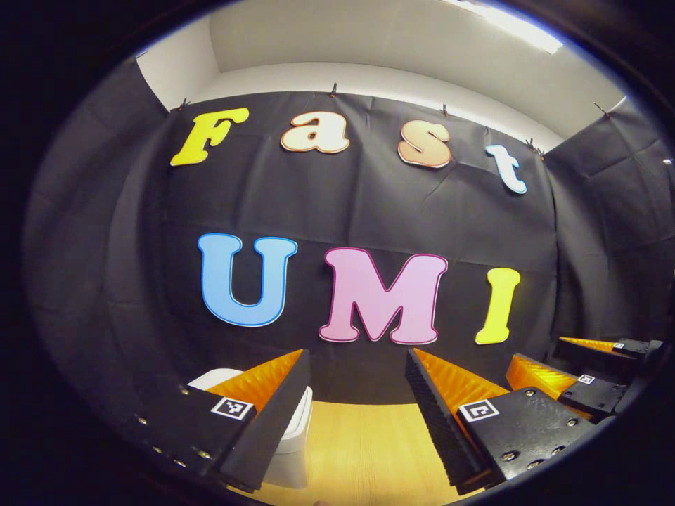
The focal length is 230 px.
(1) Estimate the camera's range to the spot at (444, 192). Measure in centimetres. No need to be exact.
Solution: 64 centimetres.
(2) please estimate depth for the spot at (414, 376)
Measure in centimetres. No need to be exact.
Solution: 11 centimetres.
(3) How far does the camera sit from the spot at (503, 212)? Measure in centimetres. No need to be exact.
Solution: 60 centimetres.
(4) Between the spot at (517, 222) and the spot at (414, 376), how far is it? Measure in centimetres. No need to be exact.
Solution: 78 centimetres.
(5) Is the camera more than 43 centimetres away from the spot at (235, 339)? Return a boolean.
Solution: True
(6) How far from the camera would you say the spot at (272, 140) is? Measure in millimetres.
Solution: 661 millimetres.
